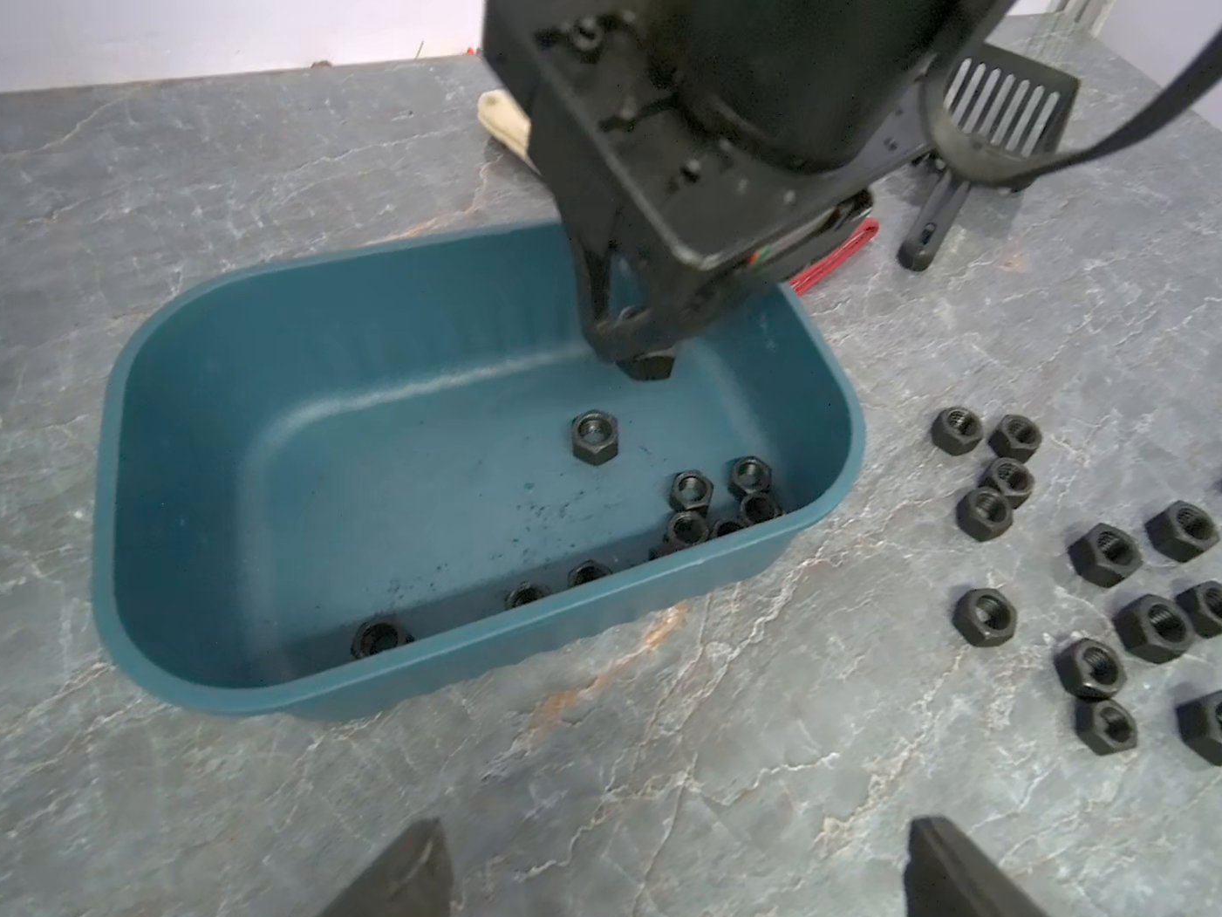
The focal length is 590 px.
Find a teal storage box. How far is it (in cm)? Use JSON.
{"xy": [341, 474], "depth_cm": 25.5}
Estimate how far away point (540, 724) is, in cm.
21.7
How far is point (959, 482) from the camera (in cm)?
29.1
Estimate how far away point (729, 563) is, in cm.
20.1
